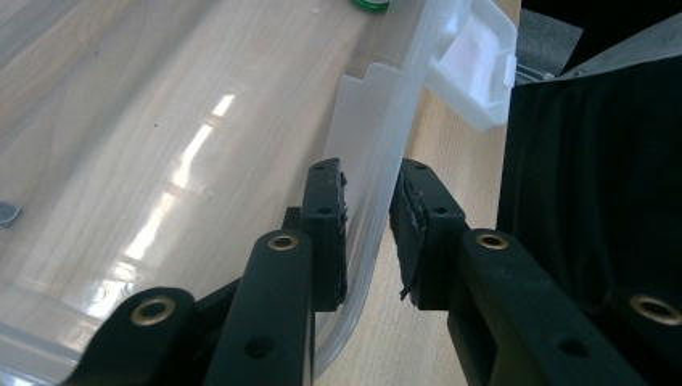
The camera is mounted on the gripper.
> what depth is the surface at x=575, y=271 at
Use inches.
7.6 in.
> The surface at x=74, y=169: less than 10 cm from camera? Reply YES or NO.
NO.
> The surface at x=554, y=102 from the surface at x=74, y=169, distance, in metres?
0.319 m.
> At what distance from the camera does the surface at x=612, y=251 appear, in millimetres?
189 mm.
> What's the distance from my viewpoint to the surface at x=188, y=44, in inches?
8.8 in.
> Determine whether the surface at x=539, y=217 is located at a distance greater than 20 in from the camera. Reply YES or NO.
NO.
